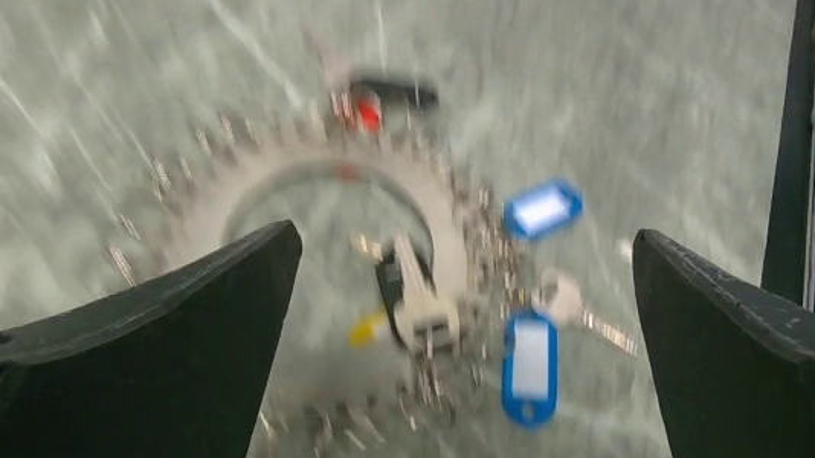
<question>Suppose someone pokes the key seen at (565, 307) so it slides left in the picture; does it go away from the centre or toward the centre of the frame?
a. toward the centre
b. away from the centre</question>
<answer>a</answer>
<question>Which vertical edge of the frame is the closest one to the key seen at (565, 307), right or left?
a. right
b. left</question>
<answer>a</answer>
